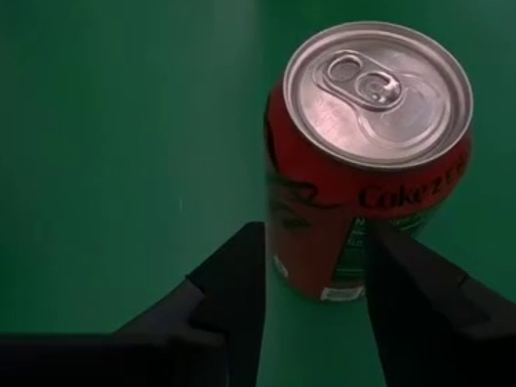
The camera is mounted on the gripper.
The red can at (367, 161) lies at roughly 4.7 inches from the camera.
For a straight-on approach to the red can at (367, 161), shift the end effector 0.7 inches to the right and 0.5 inches up.
